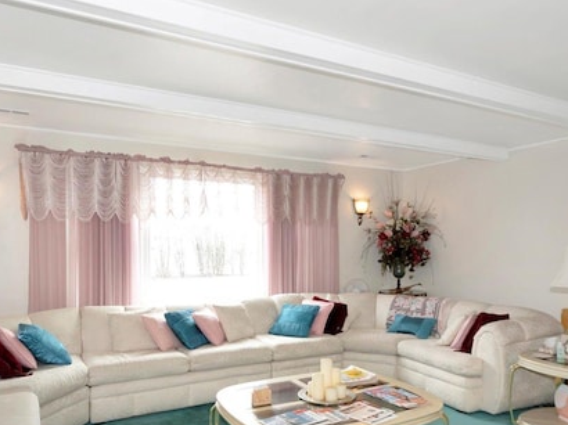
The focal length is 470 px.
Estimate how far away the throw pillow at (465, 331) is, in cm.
419.1
